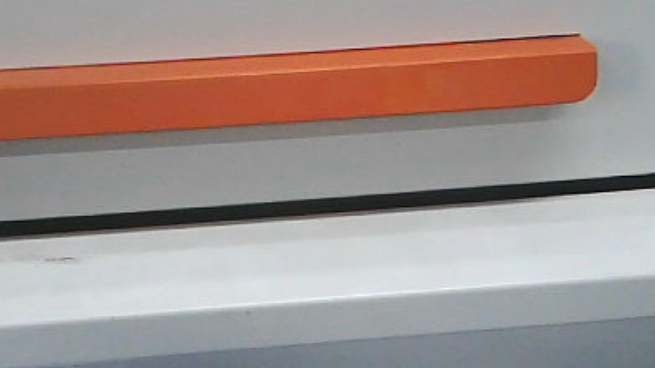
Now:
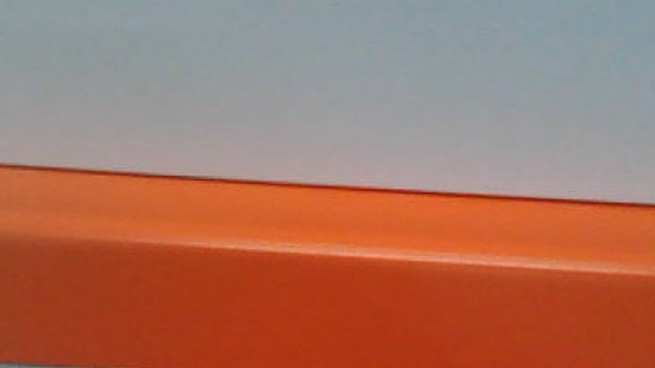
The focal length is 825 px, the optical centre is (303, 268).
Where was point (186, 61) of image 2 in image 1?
out of view
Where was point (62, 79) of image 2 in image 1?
[61, 9]
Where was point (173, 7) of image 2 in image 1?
out of view
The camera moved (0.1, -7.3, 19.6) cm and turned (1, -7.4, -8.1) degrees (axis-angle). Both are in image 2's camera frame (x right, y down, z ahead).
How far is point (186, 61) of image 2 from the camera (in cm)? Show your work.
In image 1: out of view, so can't triangulate
Estimated depth ≈ 12.6 cm
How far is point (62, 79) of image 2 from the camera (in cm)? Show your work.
In image 1: (61, 9)
Lens distortion: small
Without the rotation = (61, 9) rotated by (-1, 7.4, 8.1) degrees = (210, 8)
Parallax in x = 210 − 62 = 148 px
Pixels from centre = 210 − 303 = -93 px
Depth = (focal length × move right − pixels from centre × move ahead) / parallax = (825 × 0.1 − (-93) × 19.6) / 148 = (82.5 − (-1822.8)) / 148 = 1905.3 / 148 = 12.9 cm
